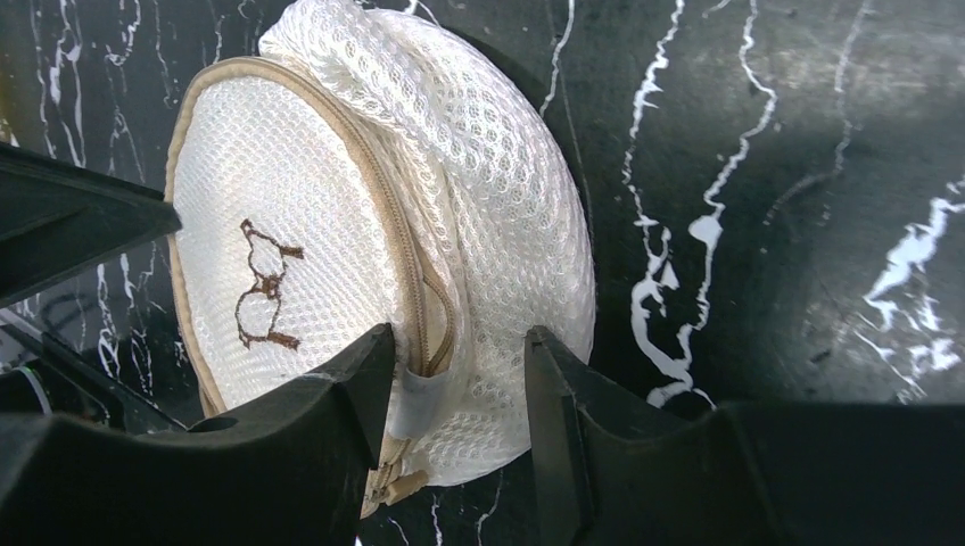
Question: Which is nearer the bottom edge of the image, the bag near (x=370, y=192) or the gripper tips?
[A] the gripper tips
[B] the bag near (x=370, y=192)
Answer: A

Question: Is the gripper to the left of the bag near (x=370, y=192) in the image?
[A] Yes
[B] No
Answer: B

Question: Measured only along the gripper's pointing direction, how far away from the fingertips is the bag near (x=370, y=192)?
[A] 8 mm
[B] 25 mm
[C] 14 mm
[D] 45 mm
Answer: B

